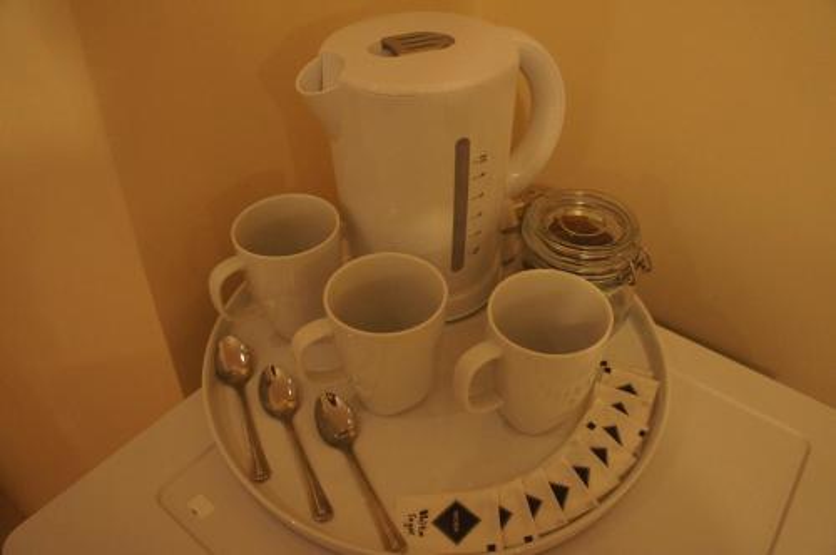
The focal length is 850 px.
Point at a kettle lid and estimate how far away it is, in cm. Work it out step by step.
Pixel: (420, 52)
Opposite edges: (321, 52), (515, 50)
Size in the image = √((515 − 321)² + (52 − 50)²) = 194 px
True size ≈ 13.2 cm
Depth = focal length × true size ÷ size in the image = 850 × 13.2 ÷ 194 = 57.8 cm
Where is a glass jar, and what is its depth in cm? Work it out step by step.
Pixel: (587, 243)
Opposite edges: (530, 203), (636, 278)
Size in the image = √((636 − 530)² + (278 − 203)²) = 130 px
True size ≈ 9.9 cm
Depth = focal length × true size ÷ size in the image = 850 × 9.9 ÷ 130 = 64.7 cm
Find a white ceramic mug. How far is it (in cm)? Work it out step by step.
Pixel: (537, 350)
Opposite edges: (500, 412), (582, 278)
Size in the image = √((582 − 500)² + (412 − 278)²) = 157 px
True size ≈ 10.7 cm
Depth = focal length × true size ÷ size in the image = 850 × 10.7 ÷ 157 = 57.9 cm
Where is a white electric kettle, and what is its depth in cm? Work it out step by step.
Pixel: (433, 136)
Opposite edges: (407, 15), (467, 313)
Size in the image = √((467 − 407)² + (313 − 15)²) = 304 px
True size ≈ 21.1 cm
Depth = focal length × true size ÷ size in the image = 850 × 21.1 ÷ 304 = 59.0 cm
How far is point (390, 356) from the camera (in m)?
0.560
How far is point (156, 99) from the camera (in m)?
0.588
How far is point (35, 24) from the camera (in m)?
0.516
